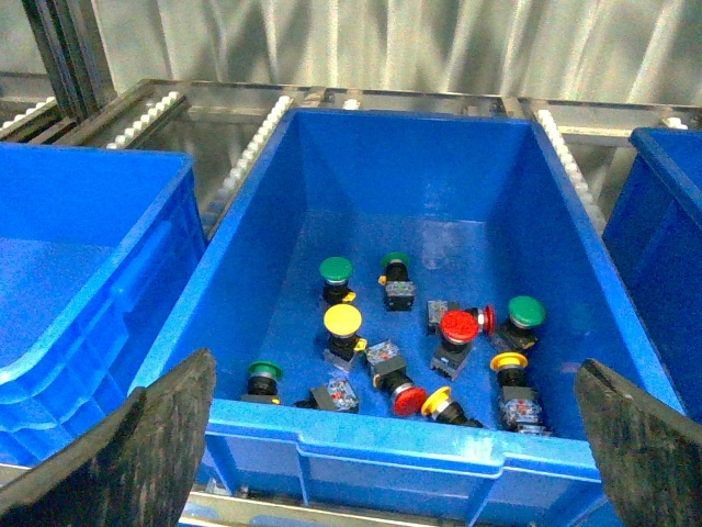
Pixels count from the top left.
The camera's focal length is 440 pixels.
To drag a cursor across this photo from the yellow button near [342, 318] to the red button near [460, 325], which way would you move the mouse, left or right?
right
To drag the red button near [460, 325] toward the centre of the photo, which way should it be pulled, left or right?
left
